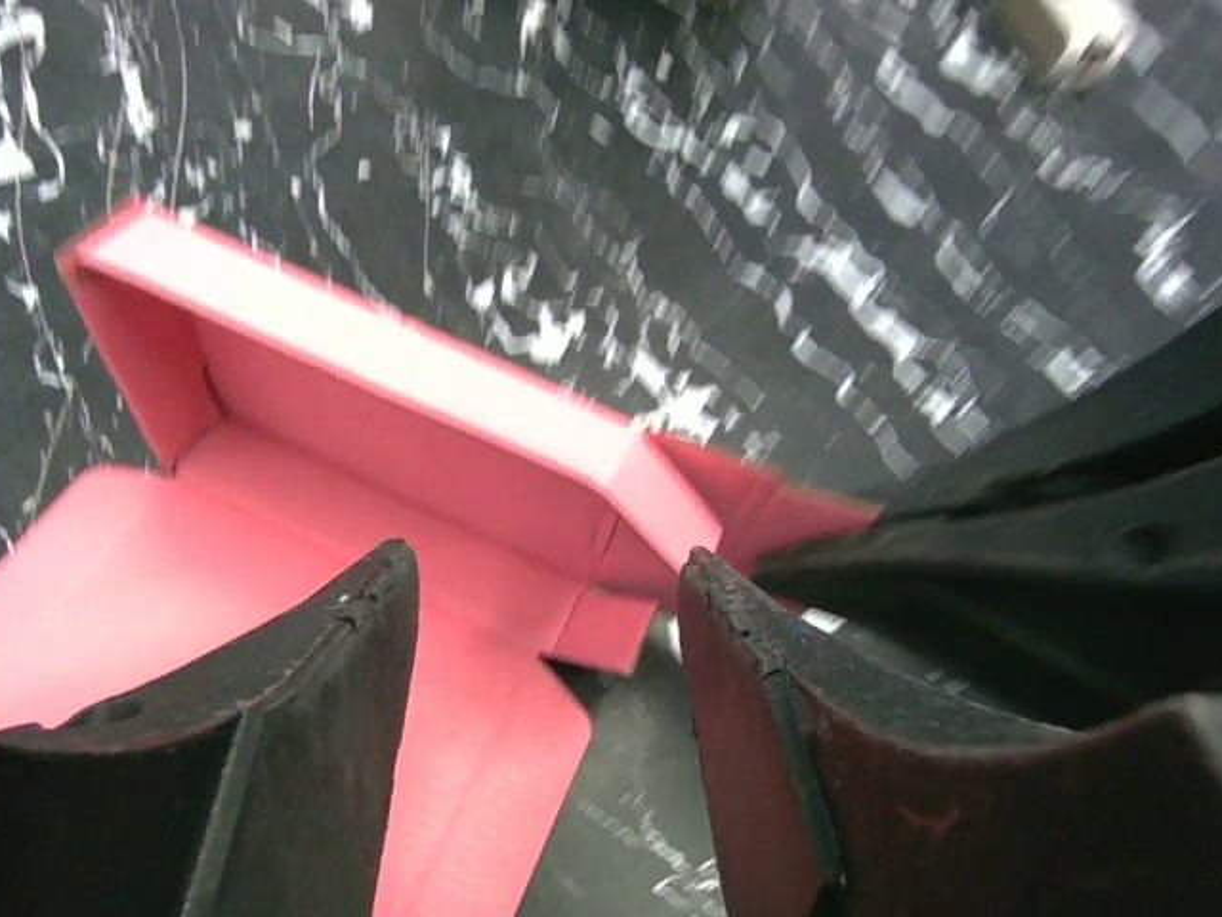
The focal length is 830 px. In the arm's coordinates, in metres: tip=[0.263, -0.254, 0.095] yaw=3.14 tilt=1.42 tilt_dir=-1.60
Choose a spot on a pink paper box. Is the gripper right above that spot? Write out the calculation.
Pink paper box: pixel (350, 434)
Going straight down, the gripper lands at: (496, 696)
Gap right in the picture ~ -0.044 m
Gap up in the picture ~ 0.056 m
Picture right, in the arm's axes = (cos(yaw), sin(yaw)) = (cos(3.14), sin(3.14)) = (-1.000, 0.002)
Picture up, in the arm's axes = (-sin(yaw), cos(yaw)) = (-0.002, -1.000)
Move = gap right * picture right + gap up * picture up = -0.044 * (-1.000, 0.002) + 0.056 * (-0.002, -1.000) = (0.044, -0.056) m
Goal = tip + move = (0.263, -0.254) + (0.044, -0.056) = (0.307, -0.310) m
Distance to move = sqrt(0.044**2 + (-0.056)**2) = 0.071 m
Lined up (within 0.02 m)? 0.071 >= 0.02, so no
